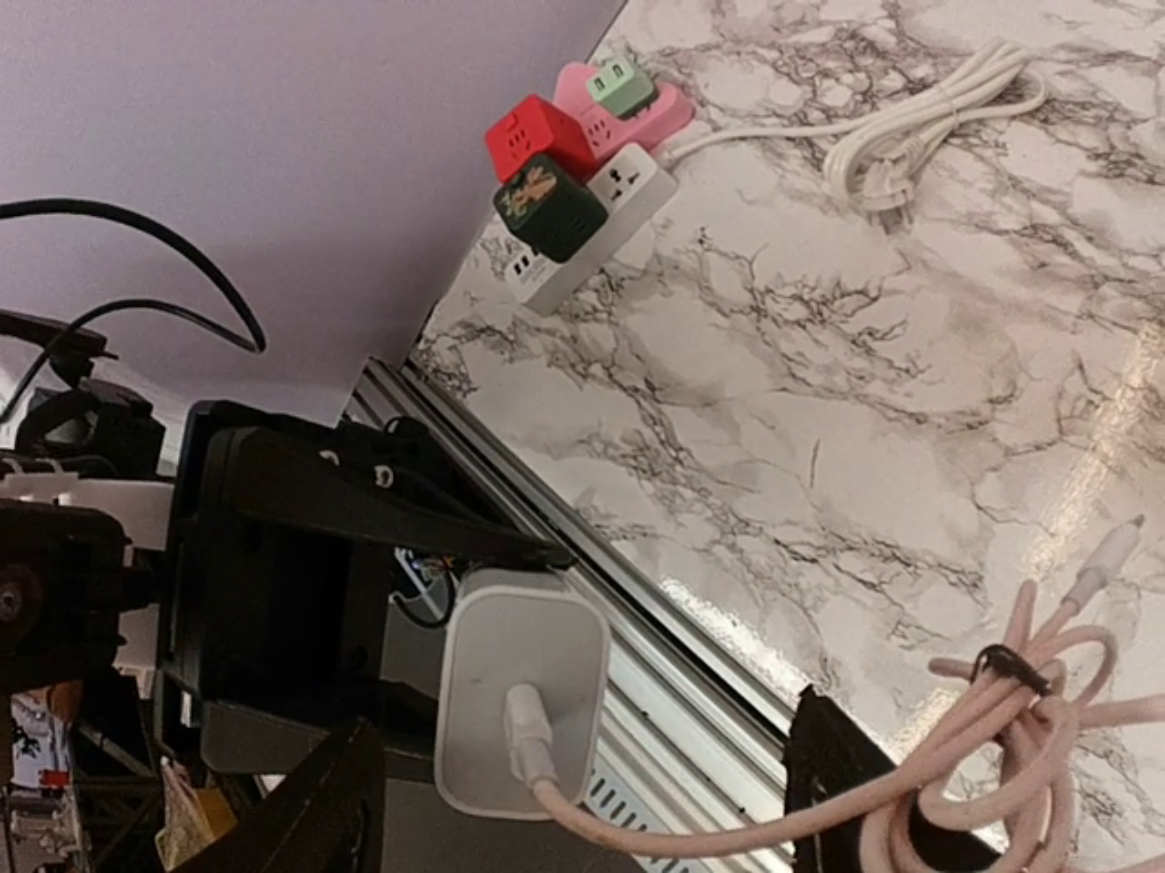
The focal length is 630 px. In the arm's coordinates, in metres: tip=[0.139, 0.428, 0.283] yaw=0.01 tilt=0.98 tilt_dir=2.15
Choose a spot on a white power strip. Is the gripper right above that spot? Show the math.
White power strip: at (632, 186)
Going straight down, the gripper lands at: (575, 750)
Gap right in the picture: about -0.128 m, after correcting for the viewing angle (in raw pixels, the point is right of the landing spot)
Gap up in the picture: about 0.338 m
Picture right, in the arm's axes = (cos(yaw), sin(yaw)) = (cos(0.01), sin(0.01)) = (1.000, 0.010)
Picture up, in the arm's axes = (-sin(yaw), cos(yaw)) = (-0.010, 1.000)
Move = gap right * picture right + gap up * picture up = -0.128 * (1.000, 0.010) + 0.338 * (-0.010, 1.000) = (-0.131, 0.337) m
Goal = tip + move = (0.139, 0.428) + (-0.131, 0.337) = (0.008, 0.765) m
Length of the move = sqrt((-0.131)^2 + 0.337^2) = 0.362 m
Lined up (within 0.02 m)? 0.362 >= 0.02, so no
